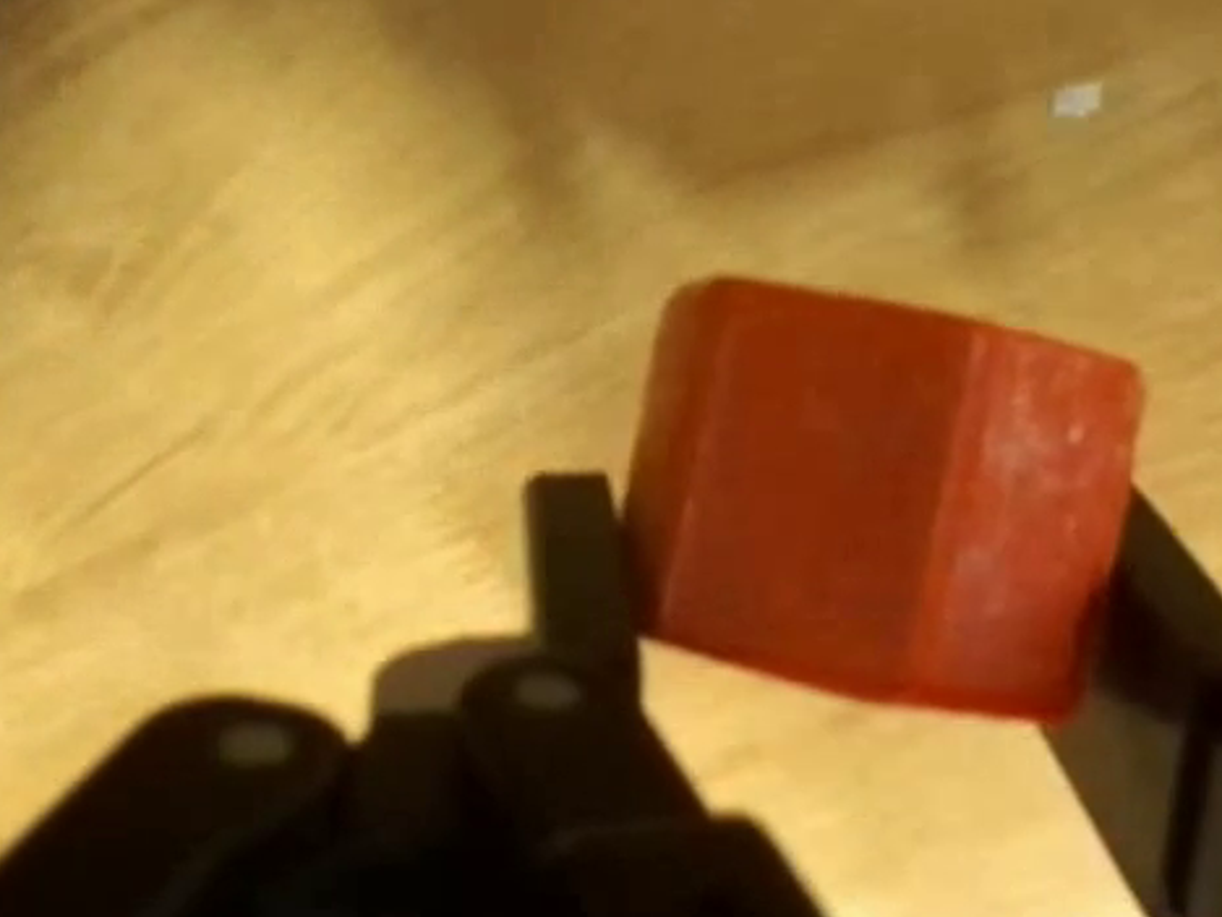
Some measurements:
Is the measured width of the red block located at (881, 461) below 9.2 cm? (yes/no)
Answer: yes
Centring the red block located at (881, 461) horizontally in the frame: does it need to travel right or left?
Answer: left
